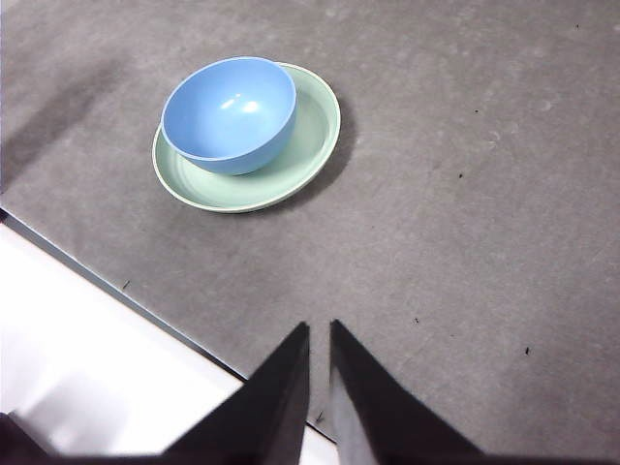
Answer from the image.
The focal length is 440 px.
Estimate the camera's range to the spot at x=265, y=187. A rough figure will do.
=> ~0.43 m
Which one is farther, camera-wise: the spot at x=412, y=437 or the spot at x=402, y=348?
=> the spot at x=402, y=348
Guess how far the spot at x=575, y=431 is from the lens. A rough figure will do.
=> ~0.30 m
